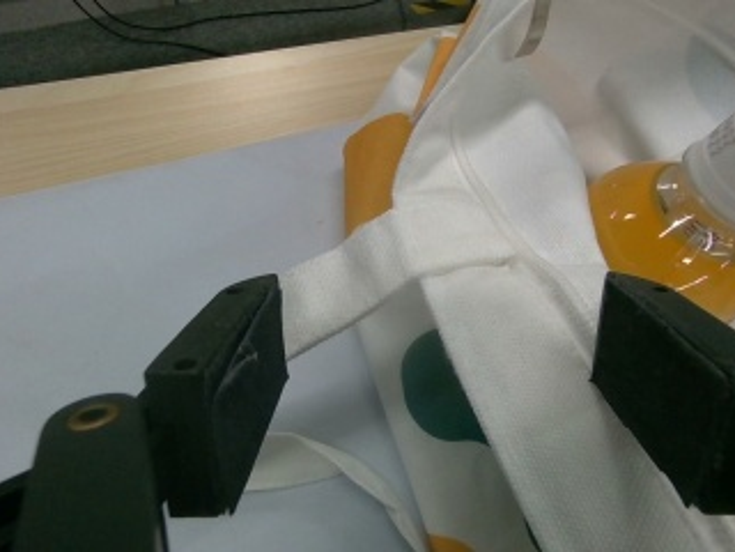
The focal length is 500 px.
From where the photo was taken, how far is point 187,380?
6.7 cm

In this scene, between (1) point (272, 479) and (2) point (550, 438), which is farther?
(1) point (272, 479)

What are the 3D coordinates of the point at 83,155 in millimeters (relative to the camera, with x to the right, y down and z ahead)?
(-162, -69, 290)

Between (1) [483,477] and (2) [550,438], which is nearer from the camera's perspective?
(2) [550,438]

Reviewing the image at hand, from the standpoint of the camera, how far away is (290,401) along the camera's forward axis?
227 mm

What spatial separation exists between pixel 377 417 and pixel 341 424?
0.055 ft

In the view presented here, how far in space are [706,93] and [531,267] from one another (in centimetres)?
15.8

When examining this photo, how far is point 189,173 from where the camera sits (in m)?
0.28

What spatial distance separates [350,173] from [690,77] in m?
0.16

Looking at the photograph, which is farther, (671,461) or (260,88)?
(260,88)

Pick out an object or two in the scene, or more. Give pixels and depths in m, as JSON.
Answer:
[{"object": "bottle", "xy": [697, 219], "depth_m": 0.133}]

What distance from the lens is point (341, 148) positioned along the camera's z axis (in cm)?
30.7

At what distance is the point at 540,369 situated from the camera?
9.4 centimetres

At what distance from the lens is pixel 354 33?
1.40 m

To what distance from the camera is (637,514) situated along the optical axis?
0.258 ft

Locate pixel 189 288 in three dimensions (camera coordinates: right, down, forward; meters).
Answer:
(-0.086, 0.006, 0.246)

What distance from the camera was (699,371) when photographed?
67 millimetres

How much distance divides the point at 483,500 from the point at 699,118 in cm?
18.5
